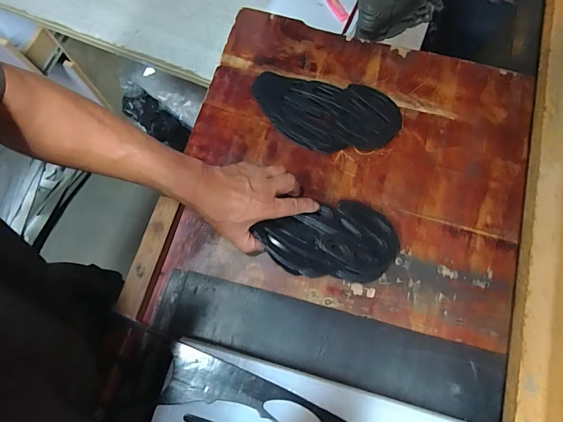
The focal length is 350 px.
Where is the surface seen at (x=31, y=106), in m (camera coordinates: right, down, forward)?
(-0.243, -0.102, 0.345)

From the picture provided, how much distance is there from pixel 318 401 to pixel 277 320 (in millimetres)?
111

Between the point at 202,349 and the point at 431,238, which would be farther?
the point at 431,238

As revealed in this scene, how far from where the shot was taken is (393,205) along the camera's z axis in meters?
0.534

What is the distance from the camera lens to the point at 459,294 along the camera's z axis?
496 millimetres

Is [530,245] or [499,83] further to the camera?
[499,83]

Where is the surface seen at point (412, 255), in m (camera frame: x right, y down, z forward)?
(0.188, 0.064, 0.508)

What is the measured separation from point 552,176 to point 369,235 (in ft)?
0.793

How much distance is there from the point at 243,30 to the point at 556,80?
47.9 centimetres

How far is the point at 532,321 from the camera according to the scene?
1.337 feet

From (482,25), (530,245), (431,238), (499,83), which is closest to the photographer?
(530,245)

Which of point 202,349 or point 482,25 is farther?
point 482,25

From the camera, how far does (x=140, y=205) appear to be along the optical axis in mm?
1429

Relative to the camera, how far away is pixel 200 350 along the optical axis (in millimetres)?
448

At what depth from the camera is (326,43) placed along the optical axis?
0.598 m

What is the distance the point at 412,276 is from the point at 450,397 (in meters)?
0.158

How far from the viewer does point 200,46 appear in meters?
0.749

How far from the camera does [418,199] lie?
53.3 cm

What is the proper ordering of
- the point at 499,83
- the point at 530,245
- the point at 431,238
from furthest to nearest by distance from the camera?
the point at 499,83, the point at 431,238, the point at 530,245

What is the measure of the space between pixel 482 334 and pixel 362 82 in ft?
1.360

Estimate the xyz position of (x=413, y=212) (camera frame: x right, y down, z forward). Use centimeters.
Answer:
(19.7, 0.2, 52.8)

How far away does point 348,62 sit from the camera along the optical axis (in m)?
0.597

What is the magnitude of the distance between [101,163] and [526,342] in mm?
519
